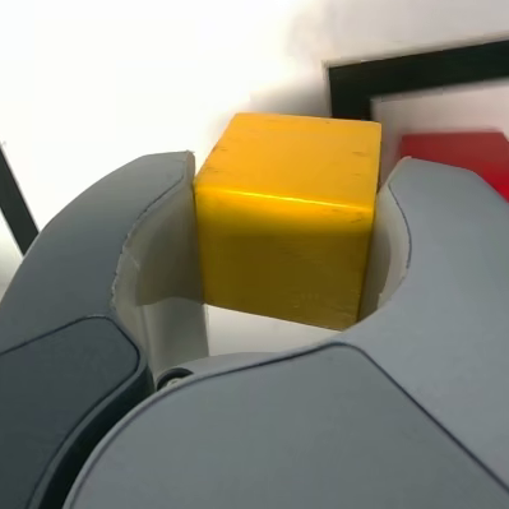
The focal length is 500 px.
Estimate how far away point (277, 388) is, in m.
0.06
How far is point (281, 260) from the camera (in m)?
0.11
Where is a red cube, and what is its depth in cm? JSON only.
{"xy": [485, 152], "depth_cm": 18.9}
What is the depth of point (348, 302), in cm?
11.1
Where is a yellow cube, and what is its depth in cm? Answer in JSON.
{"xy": [295, 203], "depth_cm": 10.2}
